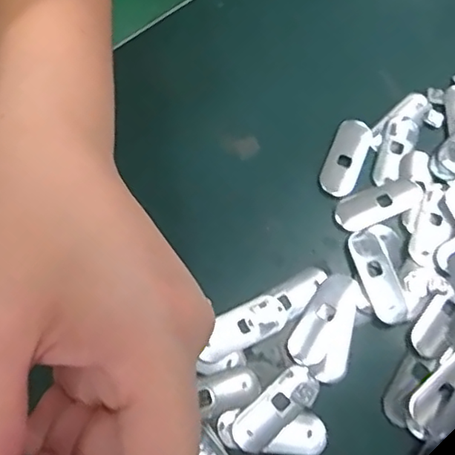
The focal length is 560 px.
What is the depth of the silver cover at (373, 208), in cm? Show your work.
Edges: (335, 221), (421, 186)
Physical span ≈ 5.1 cm
Apparent span = √((421 - 335)² + (221 - 186)²) = 93 px
Depth = focal length · physical span / apparent span = 560 · 5.1 / 93 = 30.7 cm
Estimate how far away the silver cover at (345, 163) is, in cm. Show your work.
Edges: (360, 121), (331, 195)
Physical span ≈ 4.6 cm
Apparent span = √((360 - 331)² + (195 - 121)²) = 79 px
Depth = focal length · physical span / apparent span = 560 · 4.6 / 79 = 32.6 cm
